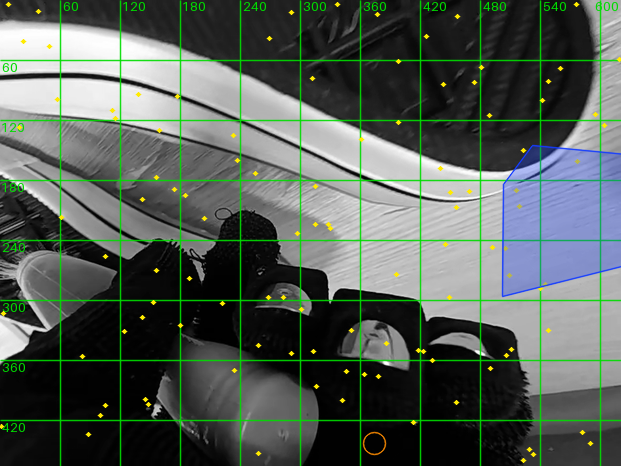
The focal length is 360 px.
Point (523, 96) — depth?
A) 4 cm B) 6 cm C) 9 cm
C
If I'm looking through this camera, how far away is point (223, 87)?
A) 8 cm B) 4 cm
A
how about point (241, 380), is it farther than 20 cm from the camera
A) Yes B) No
B
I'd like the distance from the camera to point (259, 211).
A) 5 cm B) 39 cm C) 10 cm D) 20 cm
D
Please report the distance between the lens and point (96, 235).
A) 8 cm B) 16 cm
B
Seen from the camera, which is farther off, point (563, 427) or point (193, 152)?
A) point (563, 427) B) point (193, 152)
A
